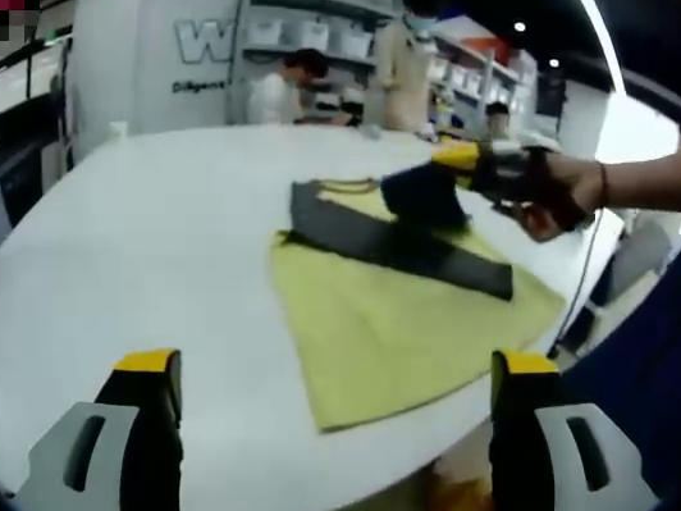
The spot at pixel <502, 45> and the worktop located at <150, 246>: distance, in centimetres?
565.9
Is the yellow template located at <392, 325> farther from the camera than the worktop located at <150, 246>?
Nope.
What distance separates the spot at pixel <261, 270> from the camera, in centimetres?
29.5
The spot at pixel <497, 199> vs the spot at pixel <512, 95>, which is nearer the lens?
spot at pixel <497, 199>
